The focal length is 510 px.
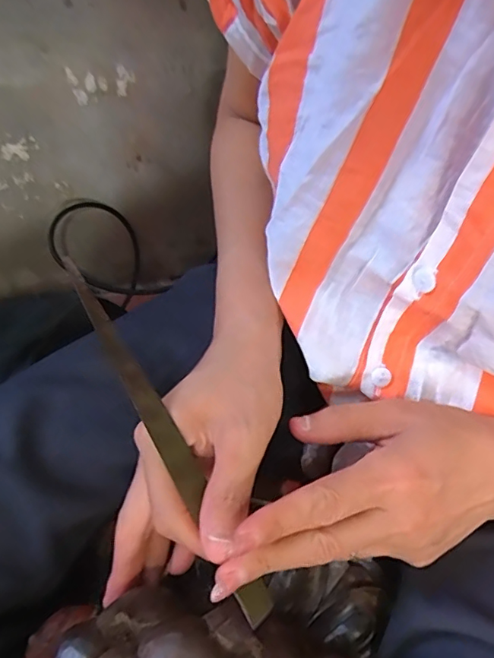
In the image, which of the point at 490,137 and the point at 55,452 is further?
the point at 55,452

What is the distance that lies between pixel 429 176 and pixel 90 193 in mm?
442

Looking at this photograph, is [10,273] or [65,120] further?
[10,273]

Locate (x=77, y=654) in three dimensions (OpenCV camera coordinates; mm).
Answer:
(-76, 147, 230)

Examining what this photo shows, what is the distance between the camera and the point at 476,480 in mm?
244

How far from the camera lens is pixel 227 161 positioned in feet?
1.171

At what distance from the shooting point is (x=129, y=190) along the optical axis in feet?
1.909

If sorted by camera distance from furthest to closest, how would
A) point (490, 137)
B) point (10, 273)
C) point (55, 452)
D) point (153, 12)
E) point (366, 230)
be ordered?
point (10, 273)
point (153, 12)
point (55, 452)
point (366, 230)
point (490, 137)

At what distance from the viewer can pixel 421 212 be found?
0.749ft

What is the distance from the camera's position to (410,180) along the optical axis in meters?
0.226

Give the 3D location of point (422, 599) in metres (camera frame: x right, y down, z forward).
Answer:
(0.087, 0.134, 0.252)

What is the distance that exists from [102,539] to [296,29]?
29.7 centimetres

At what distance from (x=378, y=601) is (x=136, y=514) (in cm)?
14.5

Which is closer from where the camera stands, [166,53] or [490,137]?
[490,137]

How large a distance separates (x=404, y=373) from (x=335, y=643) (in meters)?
0.154

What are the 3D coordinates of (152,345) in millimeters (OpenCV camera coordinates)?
(-62, 11, 333)

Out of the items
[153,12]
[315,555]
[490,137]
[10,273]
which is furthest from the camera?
[10,273]

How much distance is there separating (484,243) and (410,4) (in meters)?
0.093

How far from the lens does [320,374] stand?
11.43 inches

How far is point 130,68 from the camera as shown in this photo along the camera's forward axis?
1.621 feet

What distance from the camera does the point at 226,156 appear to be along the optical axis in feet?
1.180

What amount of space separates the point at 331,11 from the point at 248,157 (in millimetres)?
147

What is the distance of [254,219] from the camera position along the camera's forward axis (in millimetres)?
315
